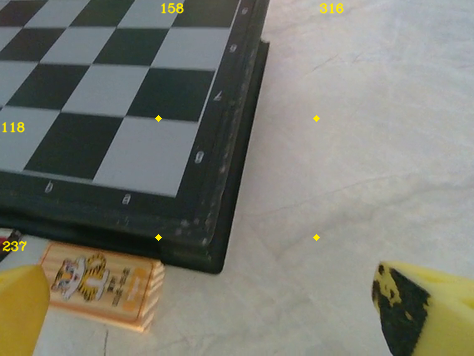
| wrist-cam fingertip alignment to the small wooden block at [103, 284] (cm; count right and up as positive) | [-4.6, -4.2] |
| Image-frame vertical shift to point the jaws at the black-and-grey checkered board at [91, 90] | up |
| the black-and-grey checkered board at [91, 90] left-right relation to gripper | left |
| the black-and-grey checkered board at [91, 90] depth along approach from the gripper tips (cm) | 11.6 |
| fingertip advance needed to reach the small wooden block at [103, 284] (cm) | 3.7 |
